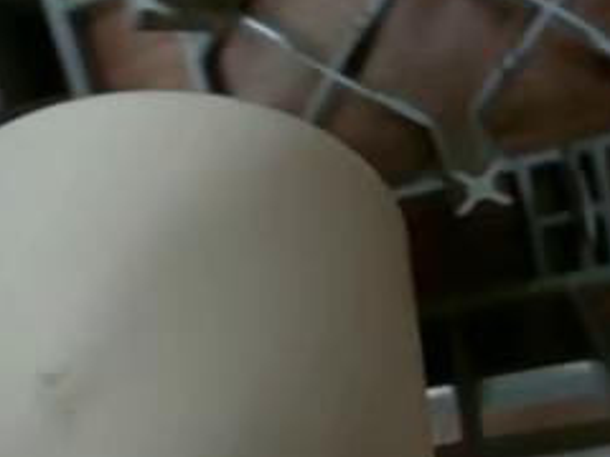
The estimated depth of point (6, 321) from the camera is 7.4 cm.
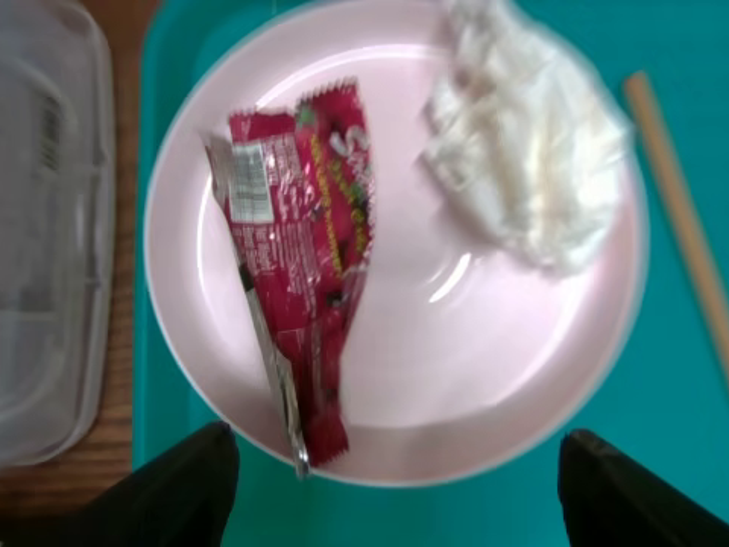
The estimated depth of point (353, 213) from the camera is 18.7 cm.
